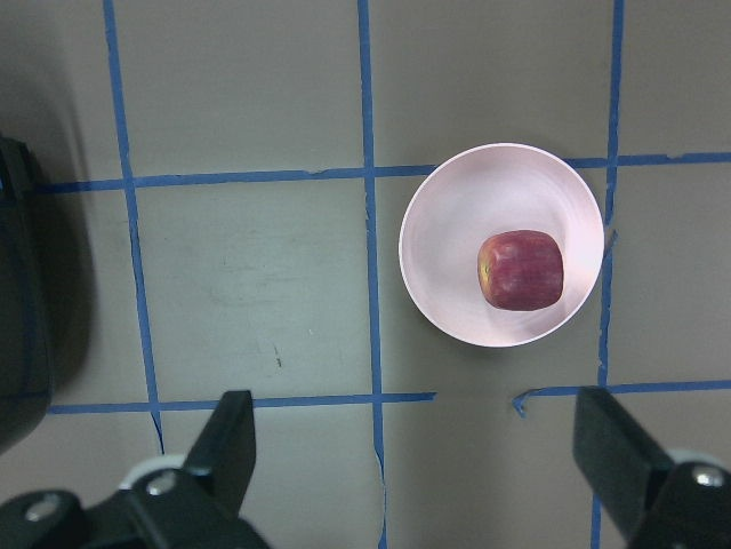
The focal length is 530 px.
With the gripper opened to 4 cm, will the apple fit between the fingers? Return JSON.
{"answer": false}

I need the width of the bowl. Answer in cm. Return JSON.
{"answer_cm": 19.5}

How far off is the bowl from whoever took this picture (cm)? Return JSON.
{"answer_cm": 52.2}

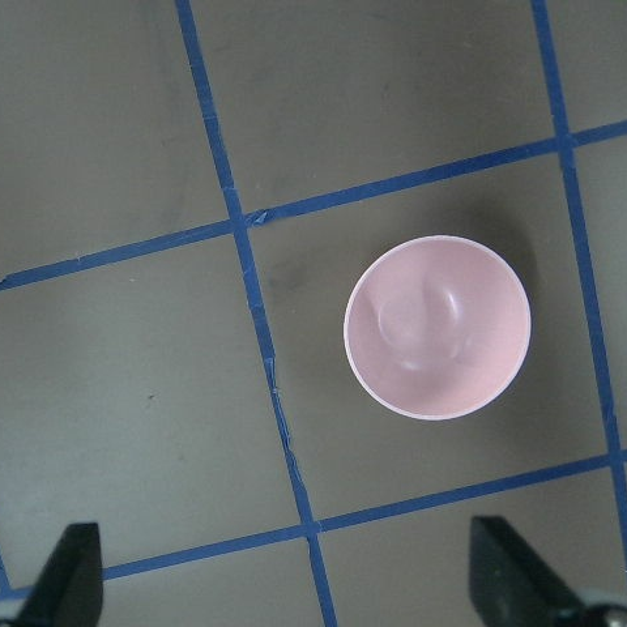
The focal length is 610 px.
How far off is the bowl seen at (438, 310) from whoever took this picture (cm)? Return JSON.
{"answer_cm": 43.3}

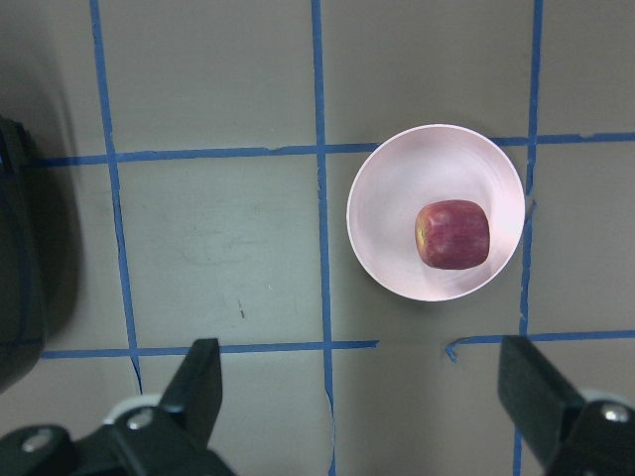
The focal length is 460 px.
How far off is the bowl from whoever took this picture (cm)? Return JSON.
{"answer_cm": 52.1}

